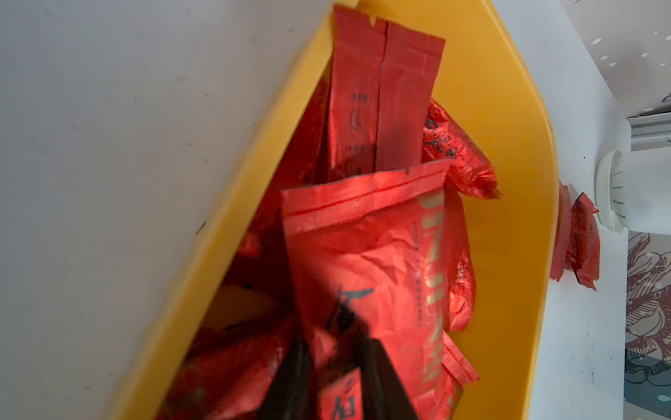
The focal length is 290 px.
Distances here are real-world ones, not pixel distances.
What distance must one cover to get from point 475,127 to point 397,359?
13.2 centimetres

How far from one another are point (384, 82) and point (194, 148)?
0.08m

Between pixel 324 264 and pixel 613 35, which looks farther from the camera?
pixel 613 35

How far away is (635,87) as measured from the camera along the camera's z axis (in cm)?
53.5

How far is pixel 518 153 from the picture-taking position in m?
0.17

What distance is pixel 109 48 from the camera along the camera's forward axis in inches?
3.83

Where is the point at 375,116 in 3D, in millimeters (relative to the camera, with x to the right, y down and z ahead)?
(12, -26, 85)

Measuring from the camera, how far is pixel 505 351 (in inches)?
5.98

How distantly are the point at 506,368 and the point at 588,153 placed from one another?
1.357ft

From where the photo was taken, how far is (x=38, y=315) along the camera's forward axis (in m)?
0.09

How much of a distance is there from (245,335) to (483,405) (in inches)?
4.86

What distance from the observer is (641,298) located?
1.917 feet

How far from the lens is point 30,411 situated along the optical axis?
0.307 feet

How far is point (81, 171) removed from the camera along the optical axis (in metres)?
0.10

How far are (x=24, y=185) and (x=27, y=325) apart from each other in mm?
40

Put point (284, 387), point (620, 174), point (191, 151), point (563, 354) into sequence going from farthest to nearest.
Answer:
point (620, 174) > point (563, 354) > point (191, 151) > point (284, 387)

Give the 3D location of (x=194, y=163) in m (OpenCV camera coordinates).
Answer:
(-0.056, -0.017, 0.115)

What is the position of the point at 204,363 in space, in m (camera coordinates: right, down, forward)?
(-0.039, 0.042, 0.091)

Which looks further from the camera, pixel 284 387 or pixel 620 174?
pixel 620 174

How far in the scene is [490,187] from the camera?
0.490 feet

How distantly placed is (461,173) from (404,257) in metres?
0.07

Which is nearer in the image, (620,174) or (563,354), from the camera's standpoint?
(563,354)

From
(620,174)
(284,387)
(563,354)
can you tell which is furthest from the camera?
(620,174)
